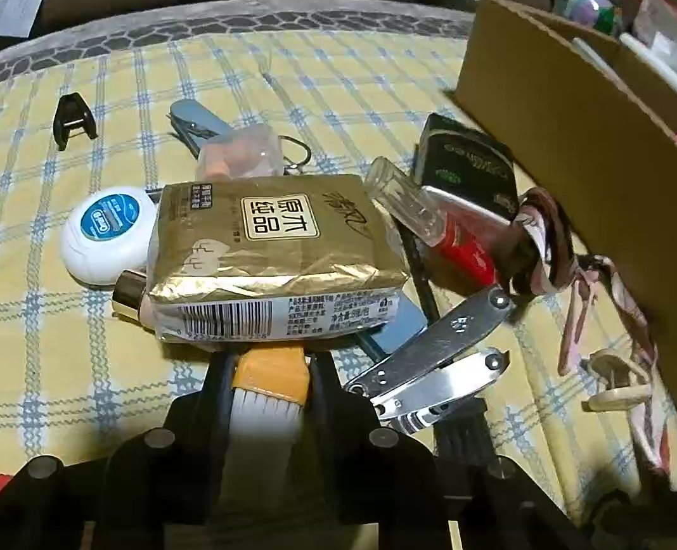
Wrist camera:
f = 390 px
When the dark box seen at [463, 160] and the steel multi-tool seen at [432, 370] are compared by camera distance, the farther is the dark box.
The nearer to the camera, of the orange-and-white tube seen at [269, 395] and the spot at [460, 191], is the orange-and-white tube seen at [269, 395].
The black clip seen at [73, 116] sits 17 cm from the camera.
